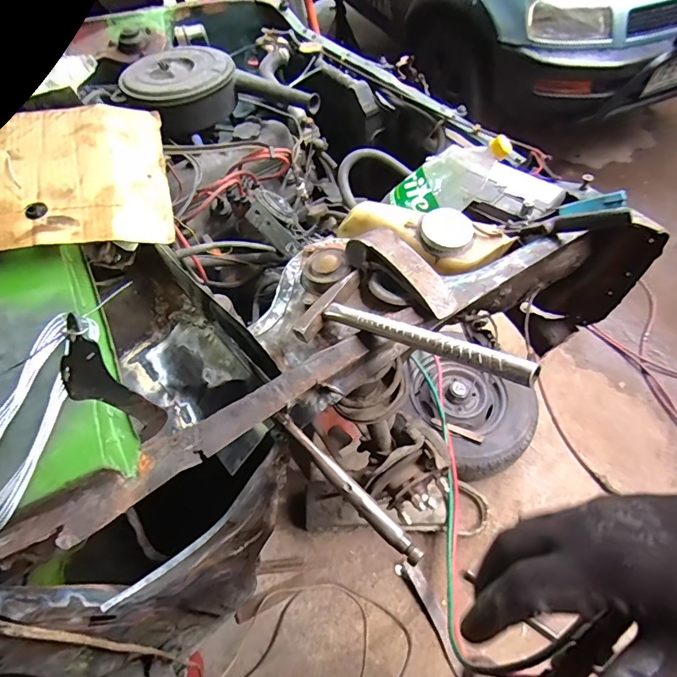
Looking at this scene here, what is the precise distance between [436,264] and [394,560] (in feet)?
3.345

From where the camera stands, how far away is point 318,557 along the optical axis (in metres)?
1.277

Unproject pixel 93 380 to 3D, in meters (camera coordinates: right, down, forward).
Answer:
(-0.188, 0.032, 0.333)

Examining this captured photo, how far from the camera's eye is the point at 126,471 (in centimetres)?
40.2

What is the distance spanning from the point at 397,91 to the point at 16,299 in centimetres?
87.5

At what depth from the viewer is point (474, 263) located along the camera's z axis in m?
0.606

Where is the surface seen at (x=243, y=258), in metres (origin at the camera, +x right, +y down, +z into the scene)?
(-0.191, -0.162, 0.877)

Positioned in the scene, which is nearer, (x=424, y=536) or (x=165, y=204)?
(x=165, y=204)

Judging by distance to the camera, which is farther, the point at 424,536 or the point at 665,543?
the point at 424,536

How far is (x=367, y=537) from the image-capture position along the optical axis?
1302 mm

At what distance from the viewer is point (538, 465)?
1515 mm

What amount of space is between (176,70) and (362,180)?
18.48 inches

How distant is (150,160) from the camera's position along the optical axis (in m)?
0.551

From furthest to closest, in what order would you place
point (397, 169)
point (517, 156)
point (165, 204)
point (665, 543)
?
point (397, 169) > point (517, 156) > point (165, 204) > point (665, 543)

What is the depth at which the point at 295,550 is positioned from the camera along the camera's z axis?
128.4cm

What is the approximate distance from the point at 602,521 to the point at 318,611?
1191mm

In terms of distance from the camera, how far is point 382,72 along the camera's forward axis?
3.361 feet

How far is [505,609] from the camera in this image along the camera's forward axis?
0.750 ft

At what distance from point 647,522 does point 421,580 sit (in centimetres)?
117.5

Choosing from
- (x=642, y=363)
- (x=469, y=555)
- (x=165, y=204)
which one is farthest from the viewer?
(x=642, y=363)

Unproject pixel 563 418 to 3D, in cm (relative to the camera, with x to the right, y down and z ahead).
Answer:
(82.7, 29.3, 160.4)

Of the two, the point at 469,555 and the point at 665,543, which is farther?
the point at 469,555

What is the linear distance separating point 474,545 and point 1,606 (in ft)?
4.073
